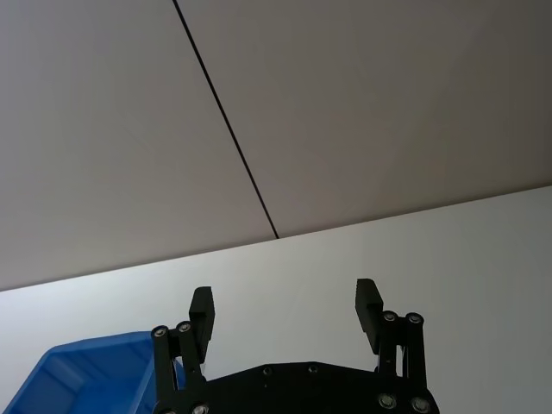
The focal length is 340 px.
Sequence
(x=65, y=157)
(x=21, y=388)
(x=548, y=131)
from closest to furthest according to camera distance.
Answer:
(x=21, y=388) → (x=548, y=131) → (x=65, y=157)

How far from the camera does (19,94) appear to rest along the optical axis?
0.484 metres

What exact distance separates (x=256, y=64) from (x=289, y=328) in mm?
330

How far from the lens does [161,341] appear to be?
143 millimetres

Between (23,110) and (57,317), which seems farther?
(57,317)

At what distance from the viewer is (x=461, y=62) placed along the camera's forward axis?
390 mm

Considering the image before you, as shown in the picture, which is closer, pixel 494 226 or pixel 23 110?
pixel 494 226

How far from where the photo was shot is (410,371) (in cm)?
13.1

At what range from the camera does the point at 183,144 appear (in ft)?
1.641

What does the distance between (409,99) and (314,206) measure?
0.672ft

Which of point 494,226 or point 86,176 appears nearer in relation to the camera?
point 494,226

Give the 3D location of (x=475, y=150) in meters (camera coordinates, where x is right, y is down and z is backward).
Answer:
(0.268, -0.076, -0.448)

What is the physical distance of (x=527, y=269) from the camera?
0.377m

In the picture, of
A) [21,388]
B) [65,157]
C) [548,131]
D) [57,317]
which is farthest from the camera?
[57,317]

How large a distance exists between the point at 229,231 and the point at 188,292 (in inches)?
4.82

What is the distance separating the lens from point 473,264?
1.331ft

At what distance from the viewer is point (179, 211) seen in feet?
1.892

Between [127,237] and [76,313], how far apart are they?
15.3 centimetres

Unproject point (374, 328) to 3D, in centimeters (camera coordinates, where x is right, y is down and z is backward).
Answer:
(4.4, 5.3, -14.8)

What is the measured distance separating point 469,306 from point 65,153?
60.1 centimetres

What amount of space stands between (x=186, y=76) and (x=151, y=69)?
48 millimetres

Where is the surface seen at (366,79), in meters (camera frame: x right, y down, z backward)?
(0.113, -0.157, -0.415)

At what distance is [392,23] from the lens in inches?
14.82
